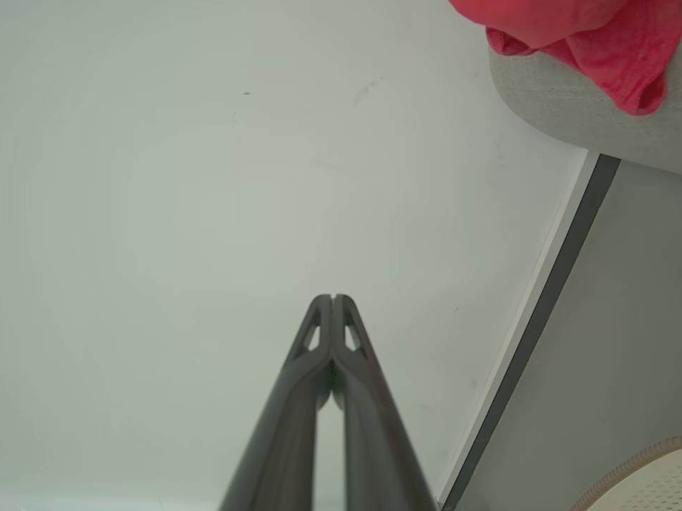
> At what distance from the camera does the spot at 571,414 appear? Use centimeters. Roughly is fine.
That's 61 centimeters.
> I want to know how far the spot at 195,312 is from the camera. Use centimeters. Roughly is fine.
I'd say 64 centimeters.
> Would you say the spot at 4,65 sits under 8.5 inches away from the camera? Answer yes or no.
No.
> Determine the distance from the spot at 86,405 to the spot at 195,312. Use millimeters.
approx 367 millimeters
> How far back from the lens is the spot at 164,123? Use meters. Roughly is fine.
0.51 meters from the camera.
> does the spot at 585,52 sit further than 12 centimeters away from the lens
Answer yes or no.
Yes.
